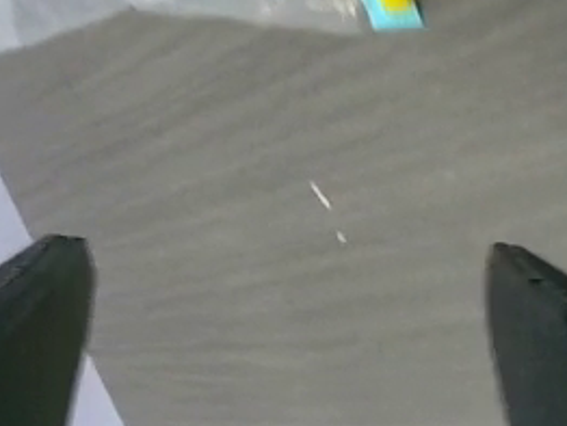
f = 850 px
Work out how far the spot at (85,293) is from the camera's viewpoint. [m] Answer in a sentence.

I'd say 0.151 m.

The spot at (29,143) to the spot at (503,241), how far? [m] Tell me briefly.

Approximately 0.285 m.

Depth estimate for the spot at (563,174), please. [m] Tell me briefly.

Around 0.246 m.

